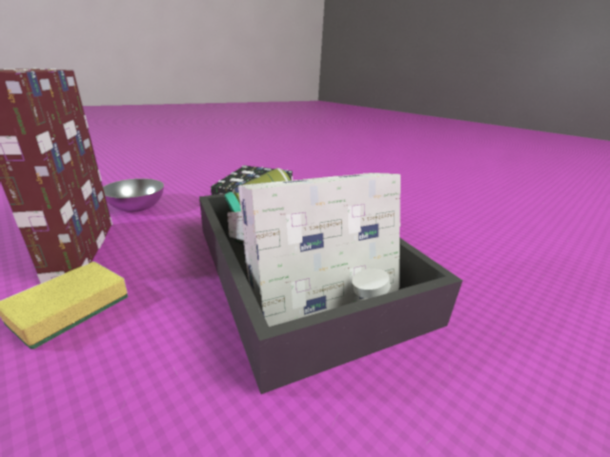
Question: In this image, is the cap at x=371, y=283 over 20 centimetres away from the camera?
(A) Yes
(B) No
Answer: A

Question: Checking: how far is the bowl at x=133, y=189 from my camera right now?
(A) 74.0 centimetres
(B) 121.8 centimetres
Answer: A

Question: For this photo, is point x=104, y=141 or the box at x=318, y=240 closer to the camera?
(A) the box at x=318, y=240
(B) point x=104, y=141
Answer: A

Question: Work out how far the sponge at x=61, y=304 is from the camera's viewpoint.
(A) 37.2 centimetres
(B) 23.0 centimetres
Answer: A

